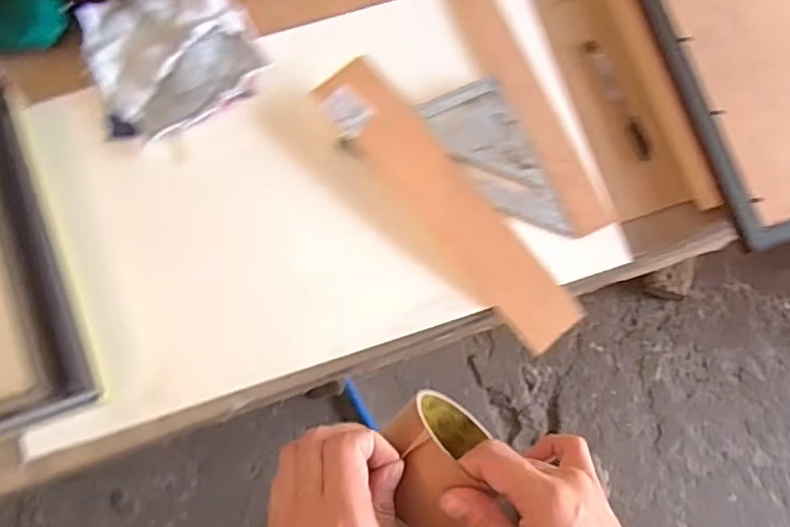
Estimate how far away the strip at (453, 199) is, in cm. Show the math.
Endpoints: (332, 76), (555, 340)
Real size ≈ 34.6 cm
Size in the image = sqrt((555 - 332)^2 + (340 - 76)^2) = 346 px
Focal length ≈ 640 px
Distance = focal length * real size / size in the image = 640 * 34.6 / 346 = 64.0 cm
